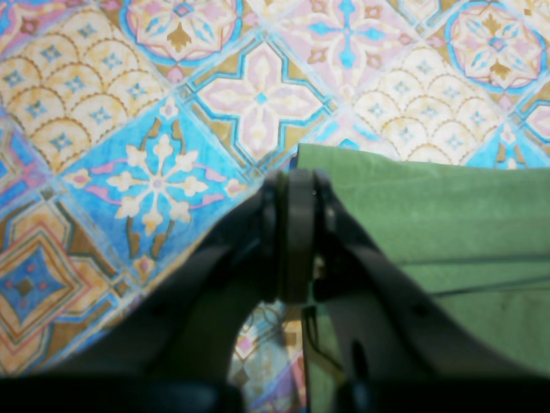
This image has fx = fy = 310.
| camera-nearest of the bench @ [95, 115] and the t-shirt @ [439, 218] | t-shirt |
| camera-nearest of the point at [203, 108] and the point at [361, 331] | point at [361, 331] |
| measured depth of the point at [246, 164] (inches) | 8.2 |
